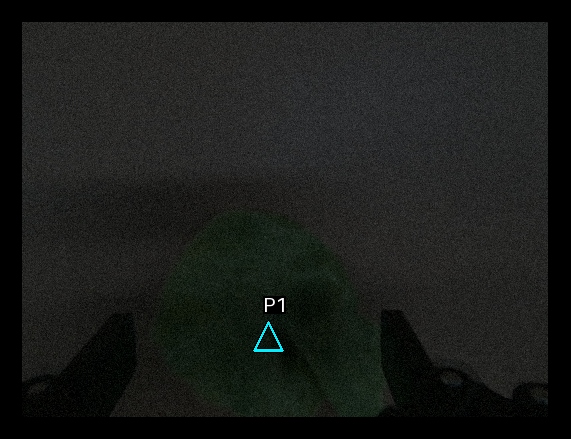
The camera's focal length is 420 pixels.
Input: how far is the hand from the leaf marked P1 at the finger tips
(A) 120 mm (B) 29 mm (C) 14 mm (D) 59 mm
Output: (D)
